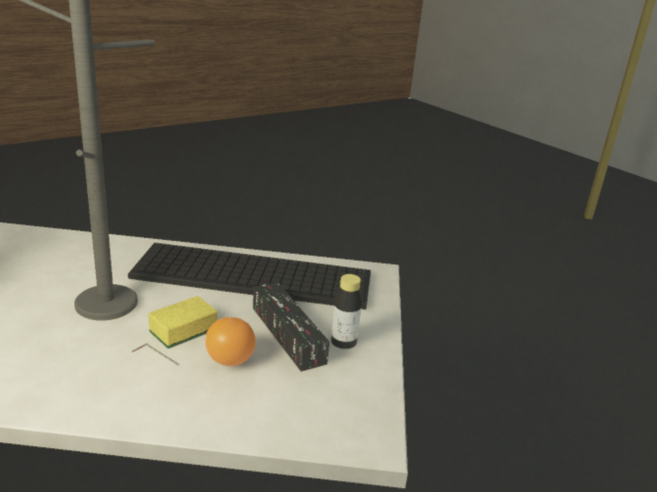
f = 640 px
Operator: Determine whether the keyboard at x=244, y=272 is positioned farther from the camera than the box at x=290, y=327.
Robot: yes
Operator: If you measured from the camera, would the point at x=122, y=485 or the bottle at x=346, y=313 be closer?
Robot: the bottle at x=346, y=313
Operator: How far from the camera would you say the point at x=91, y=104 is? Measure in m.
Robot: 0.913m
Operator: What's the distance to the point at x=157, y=334 from the camera position? Measure in m.
Robot: 0.993m
Operator: what is distance between the box at x=290, y=327 and the bottle at x=346, y=313
Measure in m.
Robot: 0.089m
Operator: Depth reading at the sponge at x=182, y=321? Measure in m.
Robot: 0.986m
Operator: How far do you reckon the sponge at x=182, y=321 is from the keyboard at x=244, y=272? Measure in m.
Robot: 0.215m
